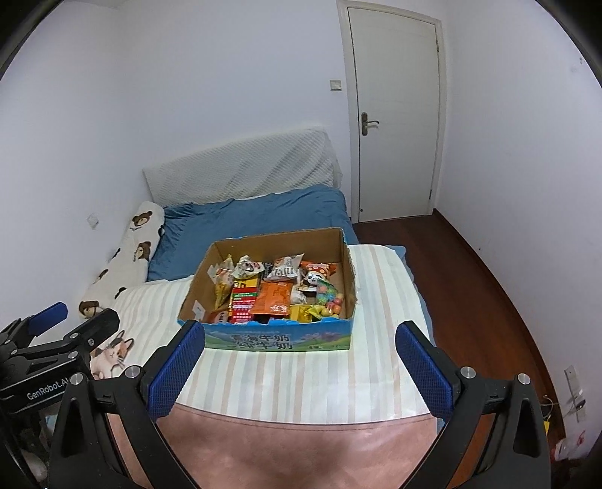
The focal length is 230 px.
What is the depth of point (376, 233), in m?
1.973
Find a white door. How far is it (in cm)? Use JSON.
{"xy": [395, 120], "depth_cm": 150.6}
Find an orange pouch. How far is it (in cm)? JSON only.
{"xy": [273, 299], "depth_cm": 45.5}
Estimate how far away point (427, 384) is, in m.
0.071
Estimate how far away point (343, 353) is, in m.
0.408
